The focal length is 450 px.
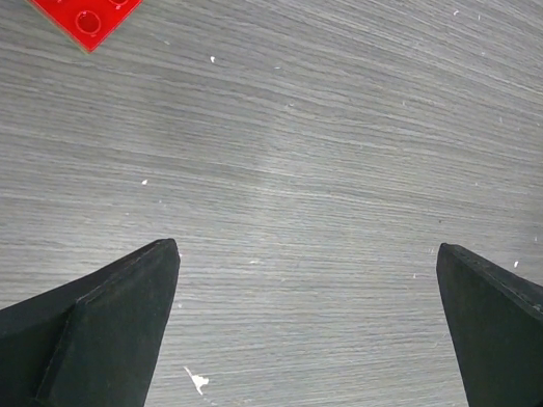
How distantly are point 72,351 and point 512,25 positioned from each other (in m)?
0.345

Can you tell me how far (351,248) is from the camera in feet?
0.981

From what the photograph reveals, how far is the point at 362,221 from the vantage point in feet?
0.977

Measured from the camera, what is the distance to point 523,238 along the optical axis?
368 mm

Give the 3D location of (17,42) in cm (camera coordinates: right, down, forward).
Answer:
(-11.0, -7.1, 20.4)

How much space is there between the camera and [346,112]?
27.3 cm

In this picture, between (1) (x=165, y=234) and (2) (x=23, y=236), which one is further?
(1) (x=165, y=234)

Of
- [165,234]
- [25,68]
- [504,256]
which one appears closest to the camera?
[25,68]

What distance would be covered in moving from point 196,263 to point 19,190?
0.310 ft

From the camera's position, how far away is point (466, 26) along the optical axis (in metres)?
0.293

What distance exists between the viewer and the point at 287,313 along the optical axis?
29.2 cm

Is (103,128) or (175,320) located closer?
(103,128)

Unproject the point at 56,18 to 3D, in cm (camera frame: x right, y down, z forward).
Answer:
(-8.0, -7.0, 17.4)

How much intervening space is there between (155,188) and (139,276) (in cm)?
12.7

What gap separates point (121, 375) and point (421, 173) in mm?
250

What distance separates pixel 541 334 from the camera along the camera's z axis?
0.249ft

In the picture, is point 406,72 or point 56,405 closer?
point 56,405

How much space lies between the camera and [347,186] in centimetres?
28.6

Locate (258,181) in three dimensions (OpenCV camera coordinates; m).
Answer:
(-0.007, -0.013, 0.262)

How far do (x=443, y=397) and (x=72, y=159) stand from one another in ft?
1.121

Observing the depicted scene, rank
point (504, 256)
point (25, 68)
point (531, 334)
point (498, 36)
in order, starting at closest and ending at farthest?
point (531, 334)
point (25, 68)
point (498, 36)
point (504, 256)

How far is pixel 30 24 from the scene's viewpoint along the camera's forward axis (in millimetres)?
204

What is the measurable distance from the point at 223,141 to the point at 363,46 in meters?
0.104
